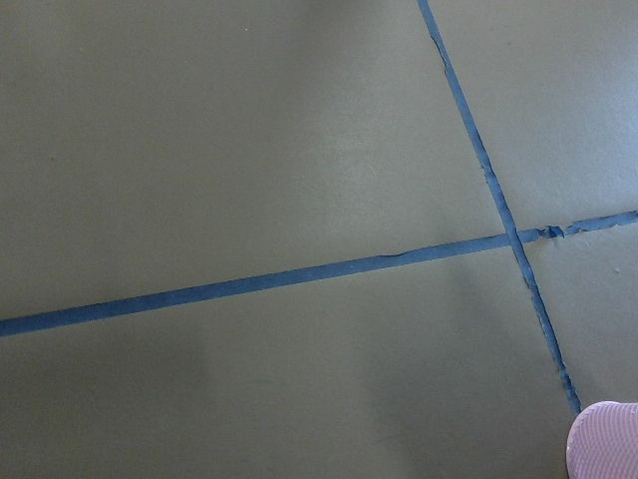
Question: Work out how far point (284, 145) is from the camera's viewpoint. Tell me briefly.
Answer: Estimated at 35.5 cm.

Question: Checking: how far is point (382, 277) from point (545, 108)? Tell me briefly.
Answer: Approximately 23.2 cm.

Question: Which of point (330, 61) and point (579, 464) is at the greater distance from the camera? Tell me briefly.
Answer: That would be point (330, 61).

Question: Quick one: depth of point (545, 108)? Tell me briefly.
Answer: 41.8 cm from the camera.

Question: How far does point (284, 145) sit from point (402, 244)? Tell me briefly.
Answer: It comes to 11.7 cm.

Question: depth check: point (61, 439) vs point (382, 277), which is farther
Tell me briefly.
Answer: Point (382, 277), it's more distant.

